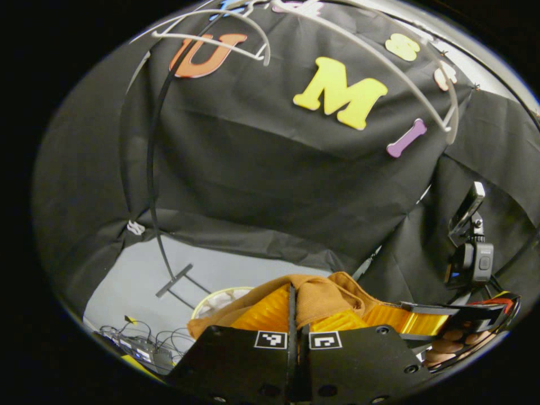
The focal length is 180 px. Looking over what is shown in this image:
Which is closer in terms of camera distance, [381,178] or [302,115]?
[302,115]

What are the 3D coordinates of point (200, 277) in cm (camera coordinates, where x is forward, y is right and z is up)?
(94.6, -43.7, -49.6)

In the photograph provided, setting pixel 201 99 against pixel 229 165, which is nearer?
pixel 201 99

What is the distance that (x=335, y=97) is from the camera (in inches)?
21.56

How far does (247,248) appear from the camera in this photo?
1120mm

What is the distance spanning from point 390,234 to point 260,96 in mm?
1090

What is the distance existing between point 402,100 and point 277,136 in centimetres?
57.9

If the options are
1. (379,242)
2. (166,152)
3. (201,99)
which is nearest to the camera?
(201,99)

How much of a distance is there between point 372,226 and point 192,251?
113.6 cm

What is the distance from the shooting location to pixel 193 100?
1.831ft

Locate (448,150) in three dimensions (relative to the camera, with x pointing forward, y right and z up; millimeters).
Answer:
(529, 871, 317)

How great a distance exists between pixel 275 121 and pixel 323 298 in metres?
0.69

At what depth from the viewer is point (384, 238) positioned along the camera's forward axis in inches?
36.22

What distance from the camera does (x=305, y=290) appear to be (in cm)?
10.6

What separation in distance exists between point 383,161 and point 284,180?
1.574 ft

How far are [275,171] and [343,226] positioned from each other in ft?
1.72

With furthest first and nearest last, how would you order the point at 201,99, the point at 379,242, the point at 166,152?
the point at 379,242 → the point at 166,152 → the point at 201,99

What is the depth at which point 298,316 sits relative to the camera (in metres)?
0.08

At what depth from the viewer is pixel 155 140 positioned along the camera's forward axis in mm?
655

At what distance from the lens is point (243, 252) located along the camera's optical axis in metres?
1.13

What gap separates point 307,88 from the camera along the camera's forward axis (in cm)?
53.7

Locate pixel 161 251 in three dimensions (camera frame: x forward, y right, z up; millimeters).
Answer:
(642, -471, -224)

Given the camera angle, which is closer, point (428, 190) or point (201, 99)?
point (201, 99)
